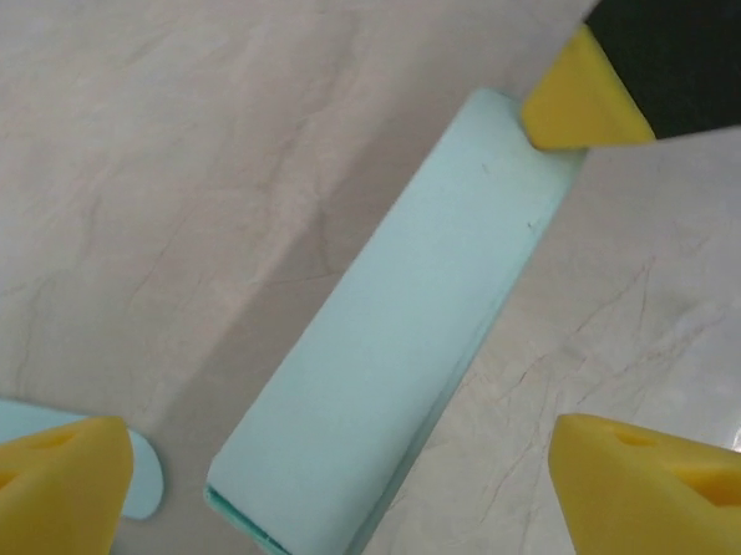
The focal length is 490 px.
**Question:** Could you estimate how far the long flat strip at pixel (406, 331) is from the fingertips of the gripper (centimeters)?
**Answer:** Around 4.6 cm

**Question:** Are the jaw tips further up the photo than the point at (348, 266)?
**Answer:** No

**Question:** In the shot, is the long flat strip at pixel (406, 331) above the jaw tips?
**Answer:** Yes

